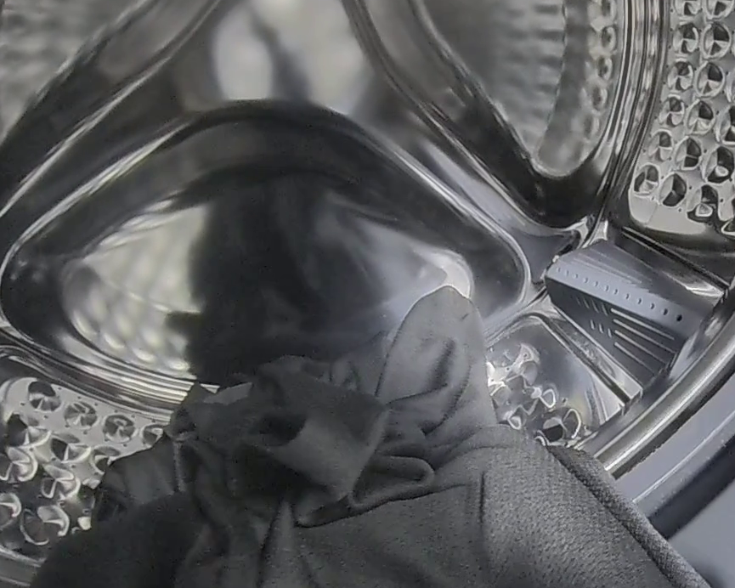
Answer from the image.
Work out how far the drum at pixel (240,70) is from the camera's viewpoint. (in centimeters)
25.0 cm
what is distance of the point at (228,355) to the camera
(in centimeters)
35.1 cm
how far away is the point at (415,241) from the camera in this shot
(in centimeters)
33.5 cm
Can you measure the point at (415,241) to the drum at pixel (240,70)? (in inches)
6.4 in
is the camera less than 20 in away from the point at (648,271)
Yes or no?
yes
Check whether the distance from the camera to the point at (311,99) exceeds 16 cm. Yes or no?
yes
